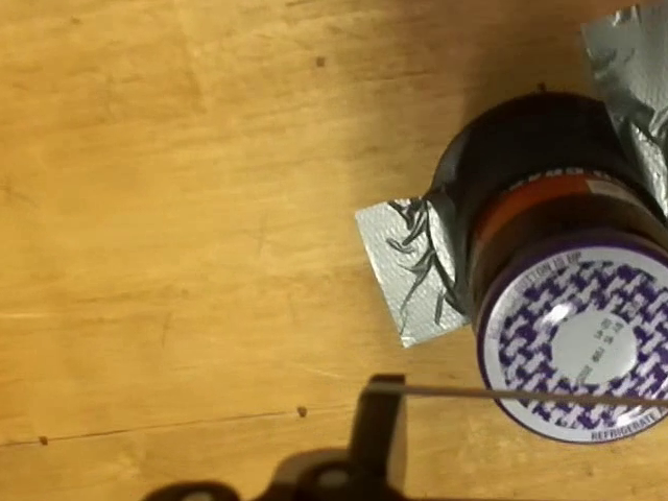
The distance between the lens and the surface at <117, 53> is 34.3 cm.
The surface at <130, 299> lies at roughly 38.1 cm from the camera.
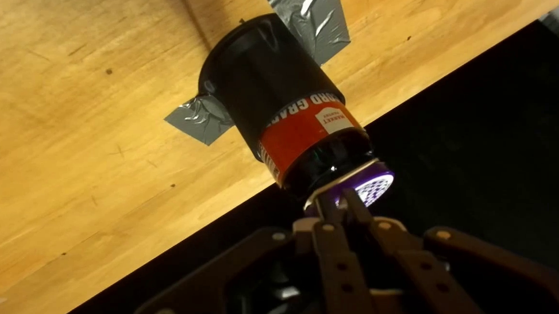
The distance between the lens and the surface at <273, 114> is 23.5 cm.
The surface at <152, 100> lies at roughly 25.9 cm from the camera.
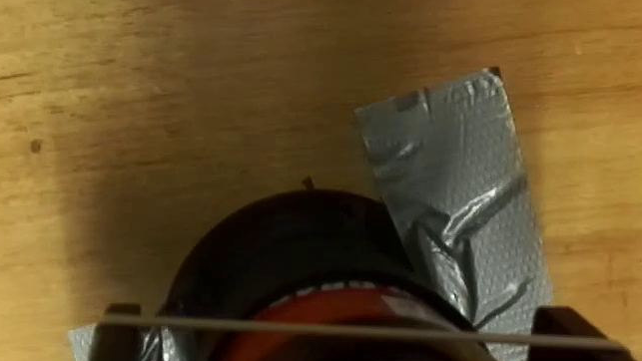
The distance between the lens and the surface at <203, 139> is 24.5 cm.
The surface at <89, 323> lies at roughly 24.6 cm from the camera.
